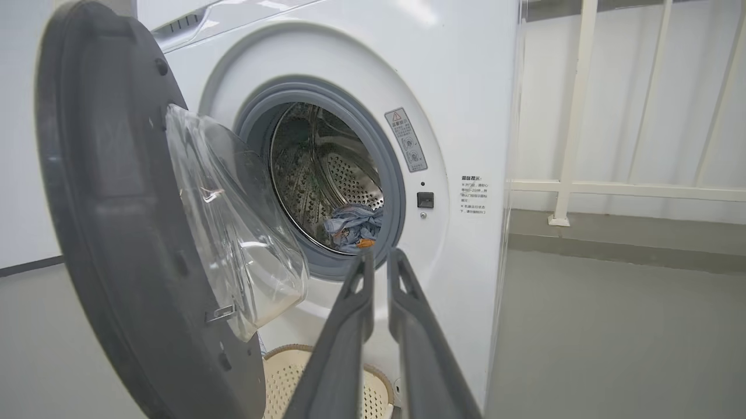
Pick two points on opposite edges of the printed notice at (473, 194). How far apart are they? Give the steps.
Physical size ≈ 4.5 cm
Edges: (472, 214), (475, 175)
Size in pixels = √((475 - 472)² + (214 - 175)²) = 39 px
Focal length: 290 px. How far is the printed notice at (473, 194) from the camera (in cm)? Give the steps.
Distance = focal length · physical size / size in pixels = 290 · 4.5 / 39 = 33.5 cm
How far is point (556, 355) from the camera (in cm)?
64.0
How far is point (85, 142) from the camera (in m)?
0.152
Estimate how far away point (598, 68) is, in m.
0.864
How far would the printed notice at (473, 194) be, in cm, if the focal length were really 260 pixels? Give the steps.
Distance = focal length · physical size / size in pixels = 260 · 4.5 / 39 = 30.0 cm
